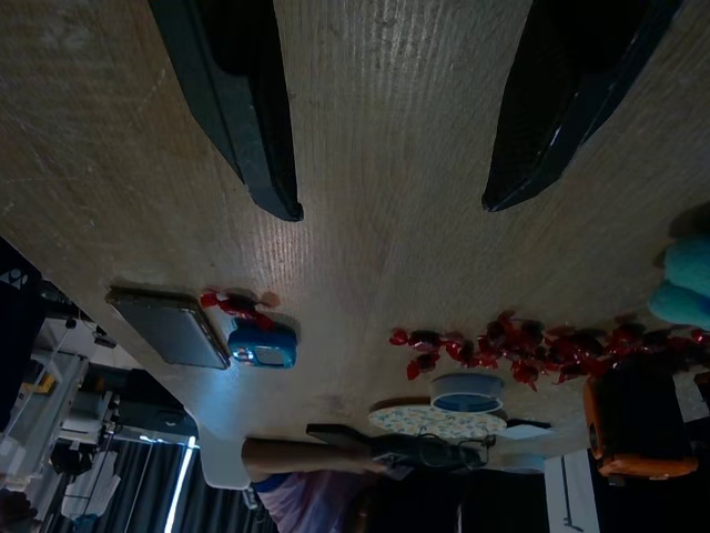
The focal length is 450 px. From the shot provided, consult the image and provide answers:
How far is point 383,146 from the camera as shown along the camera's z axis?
21.6cm

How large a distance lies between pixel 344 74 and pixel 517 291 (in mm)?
210

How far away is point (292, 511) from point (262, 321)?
2.265 feet

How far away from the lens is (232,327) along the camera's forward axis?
1.448 feet

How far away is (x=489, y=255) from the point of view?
11.33 inches

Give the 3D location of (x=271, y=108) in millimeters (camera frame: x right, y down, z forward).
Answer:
(-14, -25, 75)

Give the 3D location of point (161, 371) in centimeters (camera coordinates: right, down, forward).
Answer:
(-25.0, 14.3, 58.4)

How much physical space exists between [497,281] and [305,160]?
0.166m

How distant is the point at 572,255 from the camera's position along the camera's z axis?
0.279m

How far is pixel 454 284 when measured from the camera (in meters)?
0.325

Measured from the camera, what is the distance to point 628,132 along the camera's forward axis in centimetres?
19.5

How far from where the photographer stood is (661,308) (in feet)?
0.863

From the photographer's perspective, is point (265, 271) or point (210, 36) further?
point (265, 271)

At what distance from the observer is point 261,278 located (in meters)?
0.344

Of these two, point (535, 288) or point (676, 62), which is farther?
point (535, 288)

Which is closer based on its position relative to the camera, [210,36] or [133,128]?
[210,36]

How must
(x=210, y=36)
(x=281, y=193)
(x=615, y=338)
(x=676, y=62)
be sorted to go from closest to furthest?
(x=210, y=36) < (x=281, y=193) < (x=676, y=62) < (x=615, y=338)

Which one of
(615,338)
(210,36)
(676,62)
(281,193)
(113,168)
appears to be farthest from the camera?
(615,338)

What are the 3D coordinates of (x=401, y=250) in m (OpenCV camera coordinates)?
(0.030, -0.007, 0.291)

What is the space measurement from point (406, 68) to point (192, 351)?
40.5cm

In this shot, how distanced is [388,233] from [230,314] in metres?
0.202

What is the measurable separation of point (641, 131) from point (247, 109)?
19.0cm

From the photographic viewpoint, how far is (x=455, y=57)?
0.173 m
